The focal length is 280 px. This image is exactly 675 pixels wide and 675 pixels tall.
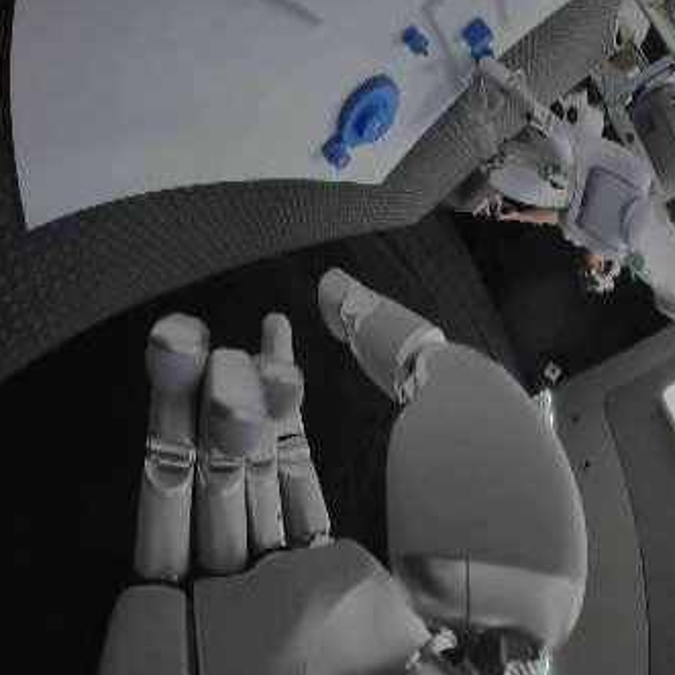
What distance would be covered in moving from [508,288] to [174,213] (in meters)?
4.985

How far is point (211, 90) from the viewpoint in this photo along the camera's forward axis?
0.386ft

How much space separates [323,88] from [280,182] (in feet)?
0.279

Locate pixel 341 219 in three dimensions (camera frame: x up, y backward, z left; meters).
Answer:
(0.148, -0.418, -0.007)

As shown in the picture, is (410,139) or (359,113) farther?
(410,139)

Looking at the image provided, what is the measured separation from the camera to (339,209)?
382 millimetres

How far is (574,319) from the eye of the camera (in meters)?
3.525

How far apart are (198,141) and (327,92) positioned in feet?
0.311

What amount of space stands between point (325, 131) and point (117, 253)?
178 mm

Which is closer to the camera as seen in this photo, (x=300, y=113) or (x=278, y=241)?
(x=300, y=113)

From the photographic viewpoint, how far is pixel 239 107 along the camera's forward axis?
140 mm

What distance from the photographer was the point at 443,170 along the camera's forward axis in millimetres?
517

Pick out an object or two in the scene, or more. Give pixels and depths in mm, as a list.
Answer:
- blue disc (364,111): 200 mm

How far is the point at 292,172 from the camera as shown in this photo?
235mm

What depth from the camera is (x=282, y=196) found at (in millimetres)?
261

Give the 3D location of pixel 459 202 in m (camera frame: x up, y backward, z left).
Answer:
(0.710, -1.620, -0.779)

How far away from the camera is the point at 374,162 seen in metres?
0.318
